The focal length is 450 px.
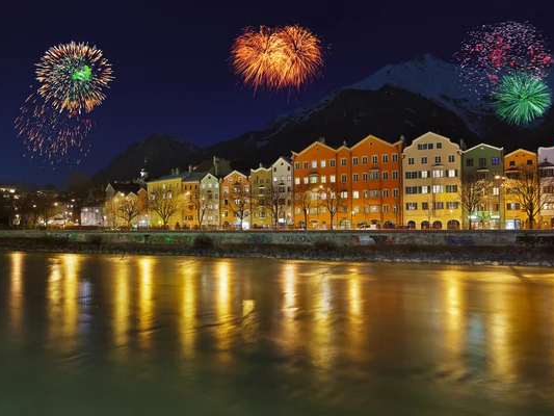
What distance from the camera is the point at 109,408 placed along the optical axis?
10.8 meters

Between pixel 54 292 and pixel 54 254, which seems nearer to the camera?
pixel 54 292

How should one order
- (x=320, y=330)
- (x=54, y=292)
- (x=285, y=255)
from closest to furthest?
1. (x=320, y=330)
2. (x=54, y=292)
3. (x=285, y=255)

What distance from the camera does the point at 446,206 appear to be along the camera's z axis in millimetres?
69377

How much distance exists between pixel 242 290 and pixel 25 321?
40.2 ft

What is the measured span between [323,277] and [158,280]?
12.8 m

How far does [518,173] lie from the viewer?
210 ft

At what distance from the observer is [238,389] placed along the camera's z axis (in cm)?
1182

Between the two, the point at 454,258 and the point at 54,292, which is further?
the point at 454,258

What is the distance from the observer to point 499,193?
66.5 m

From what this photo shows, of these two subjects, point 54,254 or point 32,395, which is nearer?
point 32,395

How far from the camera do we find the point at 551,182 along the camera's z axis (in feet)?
202

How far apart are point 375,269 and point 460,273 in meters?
7.07

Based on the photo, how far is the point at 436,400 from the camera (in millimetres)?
10866

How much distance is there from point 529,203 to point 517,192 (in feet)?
10.1

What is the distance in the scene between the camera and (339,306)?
23.1 metres

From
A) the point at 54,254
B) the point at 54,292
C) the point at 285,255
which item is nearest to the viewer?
the point at 54,292

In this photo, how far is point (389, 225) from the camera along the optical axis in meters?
72.3

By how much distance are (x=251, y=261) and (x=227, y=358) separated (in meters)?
35.7

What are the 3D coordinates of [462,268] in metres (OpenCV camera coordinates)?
(16.54, 5.44, 39.59)

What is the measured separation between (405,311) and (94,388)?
1481 cm

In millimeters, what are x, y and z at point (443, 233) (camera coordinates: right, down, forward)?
(19064, 2922, 50837)

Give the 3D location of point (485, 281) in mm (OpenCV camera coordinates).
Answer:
(14943, 5242, 31637)
